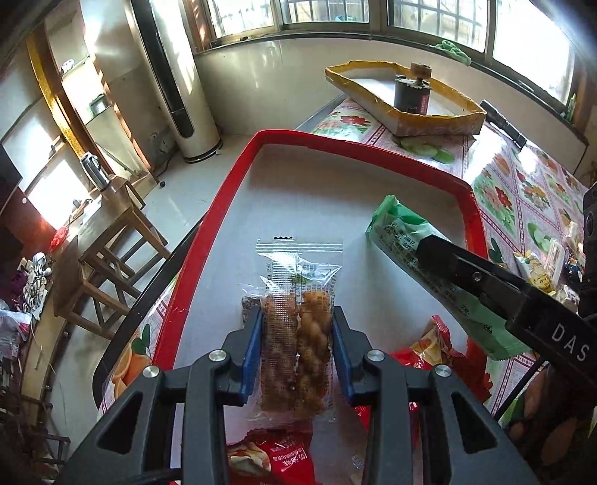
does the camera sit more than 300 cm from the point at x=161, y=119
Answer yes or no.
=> no
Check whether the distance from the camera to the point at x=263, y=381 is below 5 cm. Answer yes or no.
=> no
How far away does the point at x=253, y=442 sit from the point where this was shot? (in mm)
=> 88 mm.
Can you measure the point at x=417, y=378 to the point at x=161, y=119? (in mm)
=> Somewhere around 1951 mm.
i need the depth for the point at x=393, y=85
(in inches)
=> Roughly 13.3 in from the viewpoint.
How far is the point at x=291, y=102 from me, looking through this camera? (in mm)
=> Depth: 1218 mm.
